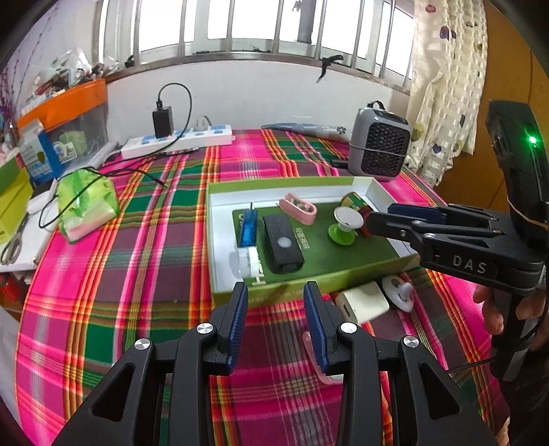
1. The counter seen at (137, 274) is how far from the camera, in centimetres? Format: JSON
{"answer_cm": 18.0}
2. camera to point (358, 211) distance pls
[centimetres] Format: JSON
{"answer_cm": 23.7}
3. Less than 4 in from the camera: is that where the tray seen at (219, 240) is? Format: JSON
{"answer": false}
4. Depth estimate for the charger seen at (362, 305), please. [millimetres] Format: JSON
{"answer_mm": 158}
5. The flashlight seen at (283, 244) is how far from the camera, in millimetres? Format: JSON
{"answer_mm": 195}
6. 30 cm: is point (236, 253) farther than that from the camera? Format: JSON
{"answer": false}
